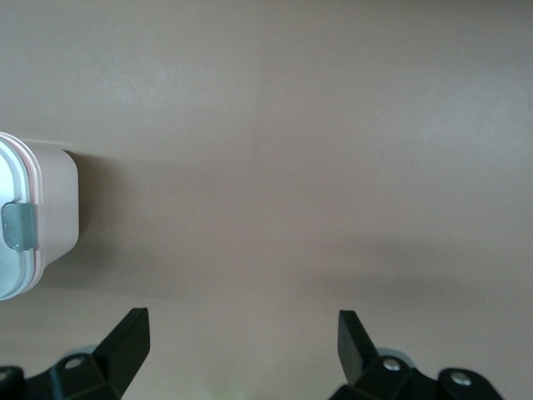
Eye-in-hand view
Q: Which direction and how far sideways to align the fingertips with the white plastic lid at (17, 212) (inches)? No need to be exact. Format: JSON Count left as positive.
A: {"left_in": 13}
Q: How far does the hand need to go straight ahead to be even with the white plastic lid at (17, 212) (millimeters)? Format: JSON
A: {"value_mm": 273}
